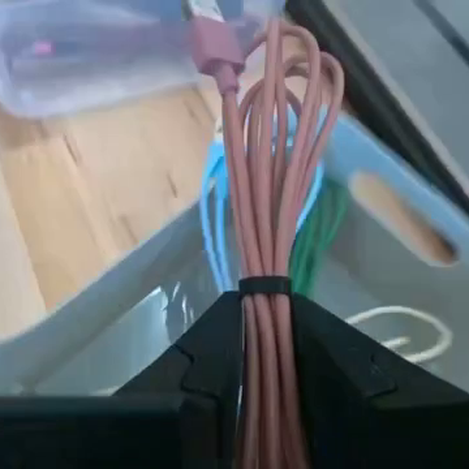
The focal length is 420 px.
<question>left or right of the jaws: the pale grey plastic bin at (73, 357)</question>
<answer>Looks like left.</answer>
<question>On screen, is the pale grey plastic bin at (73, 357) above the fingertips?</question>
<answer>No.</answer>
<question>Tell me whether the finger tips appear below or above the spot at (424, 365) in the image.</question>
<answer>In the image, the finger tips are above the spot at (424, 365).</answer>
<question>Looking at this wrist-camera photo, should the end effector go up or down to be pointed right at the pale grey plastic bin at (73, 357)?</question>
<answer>Down, in the camera frame.</answer>
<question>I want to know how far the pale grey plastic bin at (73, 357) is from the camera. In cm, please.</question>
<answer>I'd estimate 19.5 centimetres.</answer>
